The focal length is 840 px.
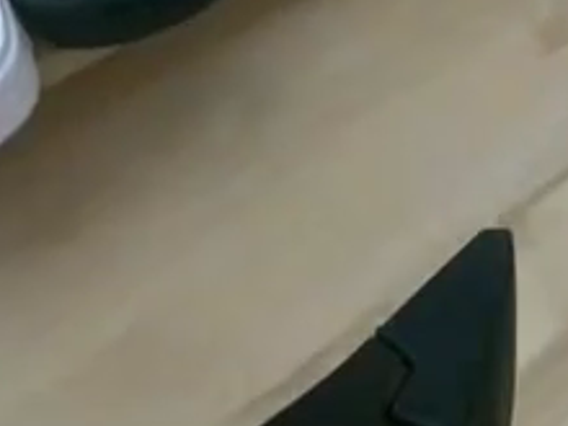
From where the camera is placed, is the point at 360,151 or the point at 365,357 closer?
the point at 365,357

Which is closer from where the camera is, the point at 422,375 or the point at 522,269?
the point at 422,375

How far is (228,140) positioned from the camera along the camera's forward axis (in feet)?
1.121

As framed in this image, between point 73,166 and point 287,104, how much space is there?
8.3cm

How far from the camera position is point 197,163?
339mm

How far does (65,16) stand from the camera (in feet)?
0.949

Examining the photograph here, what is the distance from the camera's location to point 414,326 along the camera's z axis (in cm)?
7.9

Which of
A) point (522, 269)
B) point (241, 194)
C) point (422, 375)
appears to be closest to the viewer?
point (422, 375)

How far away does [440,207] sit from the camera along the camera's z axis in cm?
30.9

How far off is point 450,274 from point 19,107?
219 millimetres

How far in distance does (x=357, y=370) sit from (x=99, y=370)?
0.241 m

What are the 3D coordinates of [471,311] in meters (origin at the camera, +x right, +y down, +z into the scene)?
(0.018, 0.010, 0.080)

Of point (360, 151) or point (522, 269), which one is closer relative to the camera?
point (522, 269)

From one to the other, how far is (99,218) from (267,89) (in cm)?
8.0

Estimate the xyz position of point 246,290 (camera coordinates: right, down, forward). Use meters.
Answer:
(-0.011, 0.026, 0.306)

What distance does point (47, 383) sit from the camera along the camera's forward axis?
0.303 meters

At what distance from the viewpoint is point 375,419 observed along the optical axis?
0.063 metres

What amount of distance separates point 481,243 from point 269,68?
26.8 centimetres

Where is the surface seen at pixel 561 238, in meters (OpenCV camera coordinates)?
(0.100, 0.010, 0.293)

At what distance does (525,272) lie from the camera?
0.950ft

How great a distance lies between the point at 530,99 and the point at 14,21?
7.34 inches

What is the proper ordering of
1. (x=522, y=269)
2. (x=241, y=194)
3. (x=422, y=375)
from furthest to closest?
(x=241, y=194)
(x=522, y=269)
(x=422, y=375)

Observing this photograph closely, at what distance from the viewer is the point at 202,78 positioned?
14.20 inches
